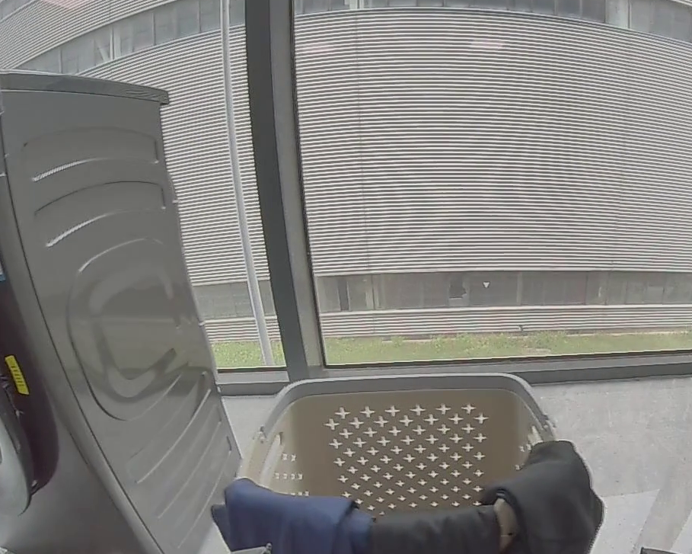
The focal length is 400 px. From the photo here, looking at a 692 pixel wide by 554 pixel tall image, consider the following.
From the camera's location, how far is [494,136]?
101.5 centimetres

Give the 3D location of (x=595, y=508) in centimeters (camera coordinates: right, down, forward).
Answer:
(26.0, 24.4, 31.8)

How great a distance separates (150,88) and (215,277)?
643 mm

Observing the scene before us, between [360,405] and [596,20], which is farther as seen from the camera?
[596,20]

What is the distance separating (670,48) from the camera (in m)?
0.84

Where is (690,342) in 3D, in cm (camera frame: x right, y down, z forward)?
(121.6, 18.9, 106.2)

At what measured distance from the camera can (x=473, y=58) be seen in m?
0.97

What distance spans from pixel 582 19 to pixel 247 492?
4.216 ft

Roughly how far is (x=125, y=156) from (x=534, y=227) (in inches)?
39.02

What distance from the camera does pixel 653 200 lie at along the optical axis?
972 mm

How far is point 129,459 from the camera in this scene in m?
0.55

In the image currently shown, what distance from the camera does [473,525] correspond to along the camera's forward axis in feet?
1.08

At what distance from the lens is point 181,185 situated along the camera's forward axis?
116.6 centimetres

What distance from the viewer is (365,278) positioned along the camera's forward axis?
46.62 inches

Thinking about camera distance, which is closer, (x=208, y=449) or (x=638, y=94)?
(x=208, y=449)

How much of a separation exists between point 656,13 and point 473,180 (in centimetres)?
75.4

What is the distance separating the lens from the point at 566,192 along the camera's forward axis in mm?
1020

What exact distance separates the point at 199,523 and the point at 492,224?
3.389 ft

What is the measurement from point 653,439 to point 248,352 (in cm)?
124.0

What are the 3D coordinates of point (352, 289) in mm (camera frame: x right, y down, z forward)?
(19, 38, 1200)

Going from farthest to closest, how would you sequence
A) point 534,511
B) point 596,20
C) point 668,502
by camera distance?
point 596,20 > point 668,502 > point 534,511

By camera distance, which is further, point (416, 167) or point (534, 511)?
point (416, 167)

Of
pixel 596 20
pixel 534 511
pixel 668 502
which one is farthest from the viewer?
pixel 596 20
